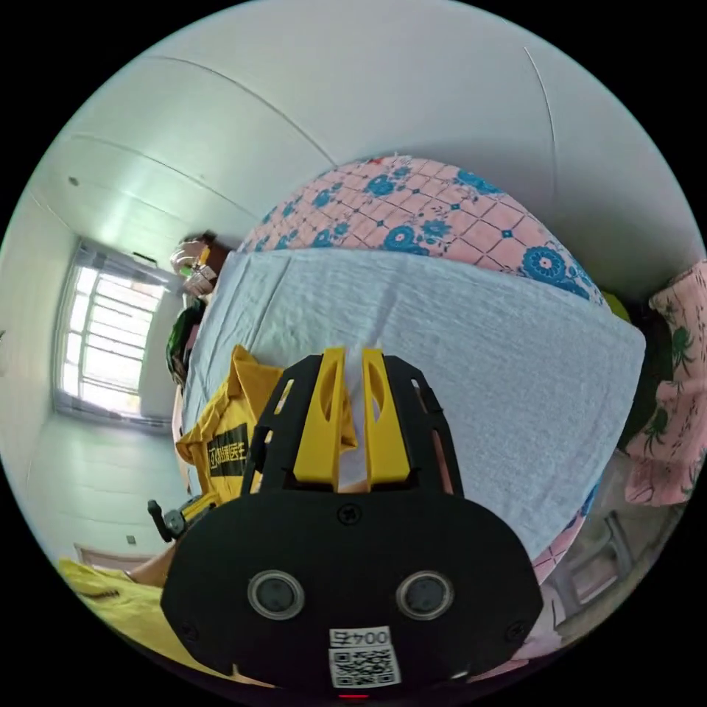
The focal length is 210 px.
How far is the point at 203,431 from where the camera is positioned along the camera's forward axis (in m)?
0.494

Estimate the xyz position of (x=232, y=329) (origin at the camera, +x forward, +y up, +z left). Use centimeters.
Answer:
(55.7, 9.4, 37.3)

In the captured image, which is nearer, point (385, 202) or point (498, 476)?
point (498, 476)

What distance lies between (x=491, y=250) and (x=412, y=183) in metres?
0.212

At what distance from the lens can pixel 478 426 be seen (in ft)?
0.555

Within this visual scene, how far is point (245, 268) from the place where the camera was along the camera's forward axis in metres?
0.607

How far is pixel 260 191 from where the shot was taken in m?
0.602

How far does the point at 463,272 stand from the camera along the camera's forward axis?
20.1cm

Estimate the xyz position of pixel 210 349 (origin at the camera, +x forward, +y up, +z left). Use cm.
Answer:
(66.6, 4.2, 54.8)

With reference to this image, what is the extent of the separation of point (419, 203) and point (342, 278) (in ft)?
0.578

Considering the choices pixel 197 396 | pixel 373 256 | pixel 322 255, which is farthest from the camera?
pixel 197 396

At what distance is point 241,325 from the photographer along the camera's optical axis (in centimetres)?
51.7

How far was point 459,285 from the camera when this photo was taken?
8.00 inches

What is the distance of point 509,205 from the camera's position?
177 millimetres

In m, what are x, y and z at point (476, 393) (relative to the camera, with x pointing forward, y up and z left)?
(0.176, -0.032, -0.117)

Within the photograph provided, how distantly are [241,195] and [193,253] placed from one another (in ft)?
3.460

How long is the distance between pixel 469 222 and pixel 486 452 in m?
0.273

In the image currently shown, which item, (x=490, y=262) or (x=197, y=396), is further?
(x=197, y=396)

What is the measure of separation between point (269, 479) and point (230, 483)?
533 mm

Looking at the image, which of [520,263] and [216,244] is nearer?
[520,263]

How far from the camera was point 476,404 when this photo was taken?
0.175m

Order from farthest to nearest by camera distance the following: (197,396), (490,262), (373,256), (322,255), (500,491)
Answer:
(197,396)
(322,255)
(373,256)
(490,262)
(500,491)

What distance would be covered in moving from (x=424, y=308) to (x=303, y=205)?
52.4 centimetres
